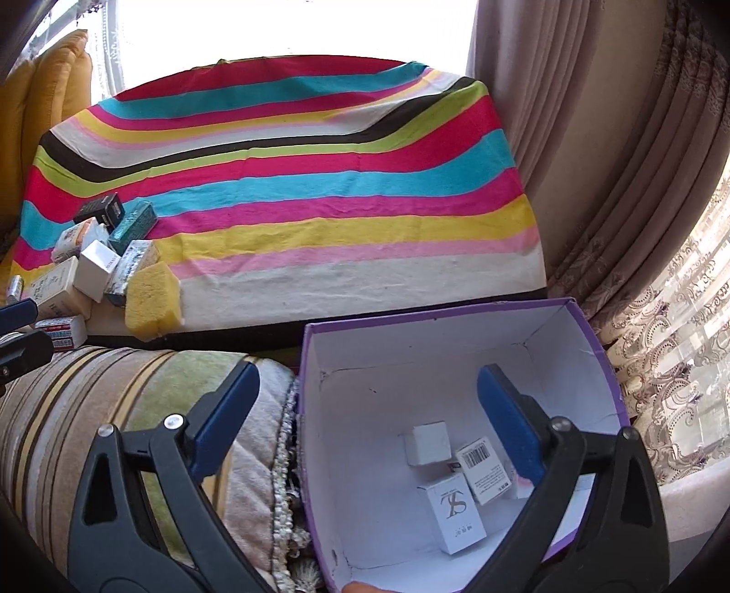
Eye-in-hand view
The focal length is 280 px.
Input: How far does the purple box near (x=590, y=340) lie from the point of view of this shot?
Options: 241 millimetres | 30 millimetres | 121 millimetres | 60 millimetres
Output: 241 millimetres
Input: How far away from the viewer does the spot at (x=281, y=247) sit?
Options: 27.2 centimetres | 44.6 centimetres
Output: 27.2 centimetres
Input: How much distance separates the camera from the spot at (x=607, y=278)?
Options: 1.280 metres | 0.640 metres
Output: 0.640 metres
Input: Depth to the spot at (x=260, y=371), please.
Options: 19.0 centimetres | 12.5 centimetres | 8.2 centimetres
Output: 19.0 centimetres
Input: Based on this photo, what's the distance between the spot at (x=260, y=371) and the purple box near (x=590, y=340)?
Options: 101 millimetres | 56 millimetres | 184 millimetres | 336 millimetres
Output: 336 millimetres
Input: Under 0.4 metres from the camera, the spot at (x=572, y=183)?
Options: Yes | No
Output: No
